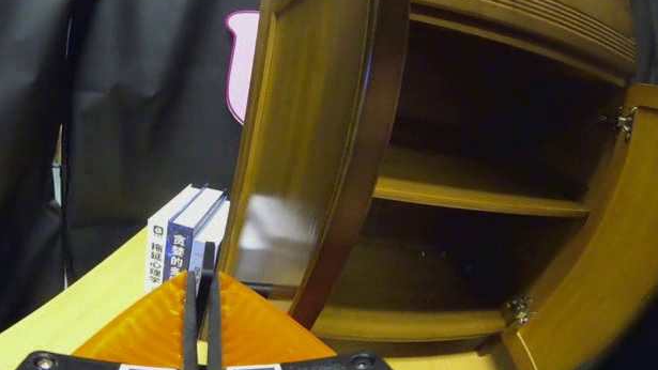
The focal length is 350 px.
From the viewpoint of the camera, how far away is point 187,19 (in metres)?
0.57

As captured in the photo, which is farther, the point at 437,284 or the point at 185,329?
the point at 437,284

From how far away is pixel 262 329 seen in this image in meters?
0.11

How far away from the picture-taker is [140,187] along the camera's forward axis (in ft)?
2.33

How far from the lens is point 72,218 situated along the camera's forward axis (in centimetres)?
61.8

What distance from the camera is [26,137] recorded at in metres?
0.41

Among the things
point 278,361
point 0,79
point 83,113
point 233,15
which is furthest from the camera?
point 233,15

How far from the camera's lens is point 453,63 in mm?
611

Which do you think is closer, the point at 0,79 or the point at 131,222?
the point at 0,79

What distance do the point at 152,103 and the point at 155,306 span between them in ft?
2.08

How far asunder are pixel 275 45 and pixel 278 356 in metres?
0.30

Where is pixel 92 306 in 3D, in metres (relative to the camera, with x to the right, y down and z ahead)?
(-0.375, 0.269, 0.463)

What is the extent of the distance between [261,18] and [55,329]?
596 millimetres

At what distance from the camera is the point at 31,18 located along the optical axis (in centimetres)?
31.3

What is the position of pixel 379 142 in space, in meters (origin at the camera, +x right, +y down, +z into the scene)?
(0.019, -0.017, 0.125)

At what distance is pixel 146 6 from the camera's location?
20.26 inches

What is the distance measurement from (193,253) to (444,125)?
53.8cm

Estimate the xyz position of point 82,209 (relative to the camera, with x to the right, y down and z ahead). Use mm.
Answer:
(-536, 88, 624)

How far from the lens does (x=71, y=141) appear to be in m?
0.53

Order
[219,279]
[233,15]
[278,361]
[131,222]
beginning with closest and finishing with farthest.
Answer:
[278,361], [219,279], [233,15], [131,222]

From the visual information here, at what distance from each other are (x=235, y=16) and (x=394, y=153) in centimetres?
44.3

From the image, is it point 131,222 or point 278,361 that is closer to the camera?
point 278,361

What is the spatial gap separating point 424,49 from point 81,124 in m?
0.70
